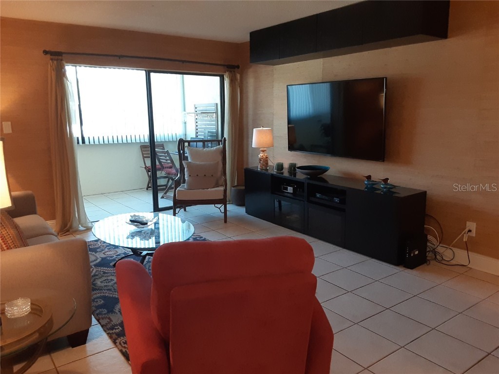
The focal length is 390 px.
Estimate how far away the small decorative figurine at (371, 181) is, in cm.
396.2
